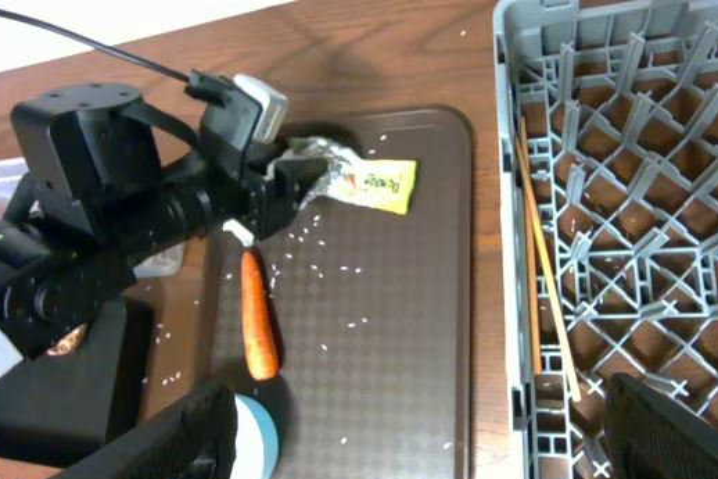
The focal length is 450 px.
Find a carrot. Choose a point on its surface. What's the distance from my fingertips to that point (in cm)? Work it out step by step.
Where the fingertips would meet: pixel (421, 413), depth: about 9.5 cm
Carrot: pixel (262, 358), depth: about 44.9 cm
Forward = object depth - fingertip depth = 44.9 - 9.5 = 35.4 cm
Right of the fingertips: about -15.9 cm
Down from the fingertips: about 7.6 cm
Total distance = sqrt(forward^2 + right^2 + down^2) = sqrt(35.4^2 + (-15.9)^2 + 7.6^2) = 39.5 cm
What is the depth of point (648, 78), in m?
0.423
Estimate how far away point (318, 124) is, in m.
0.519
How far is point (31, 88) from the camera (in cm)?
66.8
